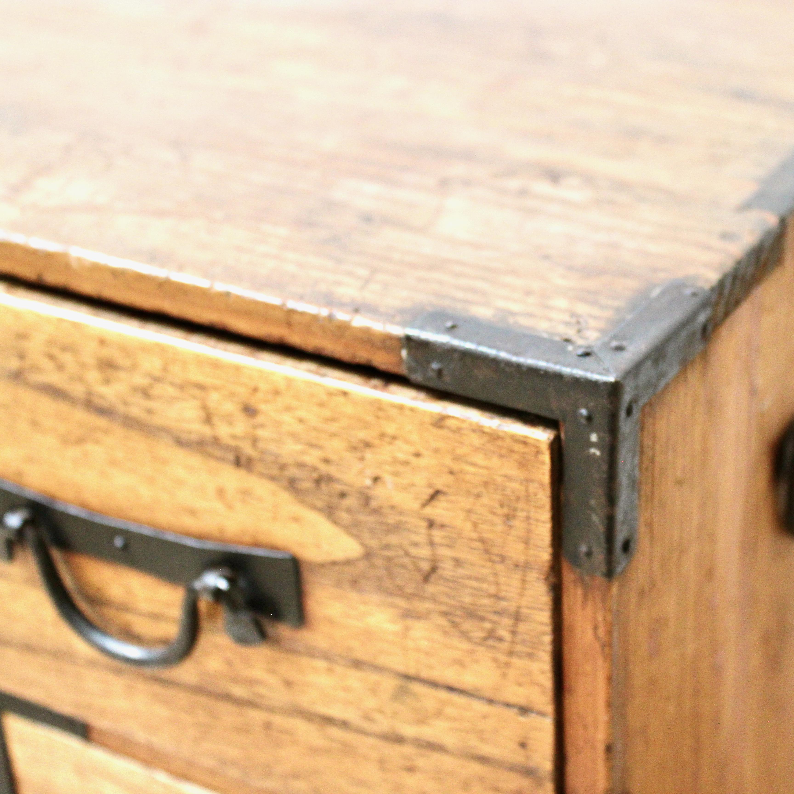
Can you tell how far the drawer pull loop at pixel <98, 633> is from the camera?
526 mm
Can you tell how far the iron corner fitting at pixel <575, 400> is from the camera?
430 mm
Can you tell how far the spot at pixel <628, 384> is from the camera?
427 mm
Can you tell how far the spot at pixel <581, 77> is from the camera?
597 mm
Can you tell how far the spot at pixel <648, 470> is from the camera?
453 mm
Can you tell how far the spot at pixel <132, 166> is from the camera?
540 mm
